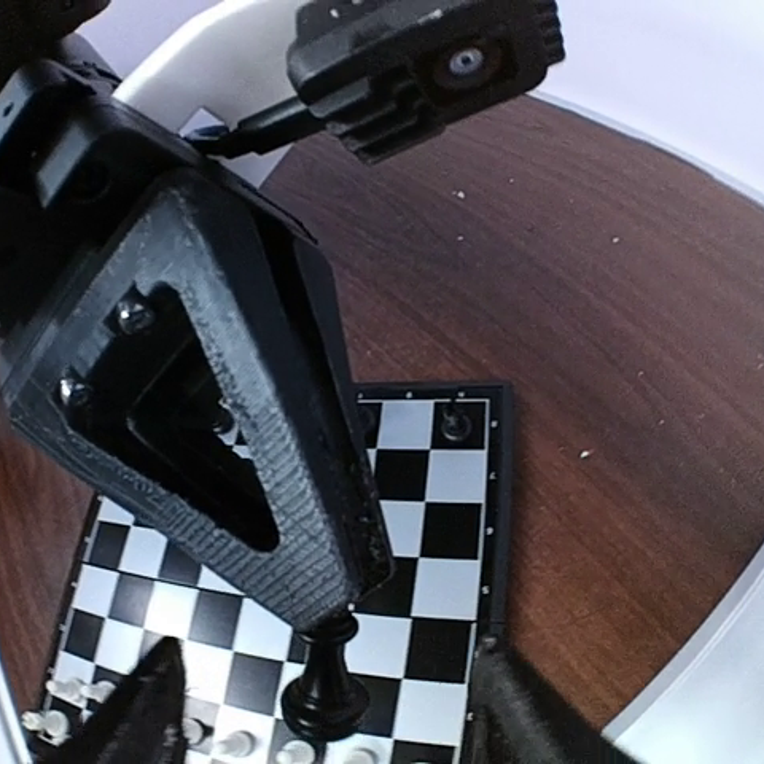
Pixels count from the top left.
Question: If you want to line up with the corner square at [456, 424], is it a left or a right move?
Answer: right

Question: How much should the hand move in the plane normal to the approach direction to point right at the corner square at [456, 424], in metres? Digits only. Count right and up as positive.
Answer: 0.075, -0.059

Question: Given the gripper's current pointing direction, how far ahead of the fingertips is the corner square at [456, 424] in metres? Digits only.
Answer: 0.205

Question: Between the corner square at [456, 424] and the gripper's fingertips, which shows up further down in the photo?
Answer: the gripper's fingertips

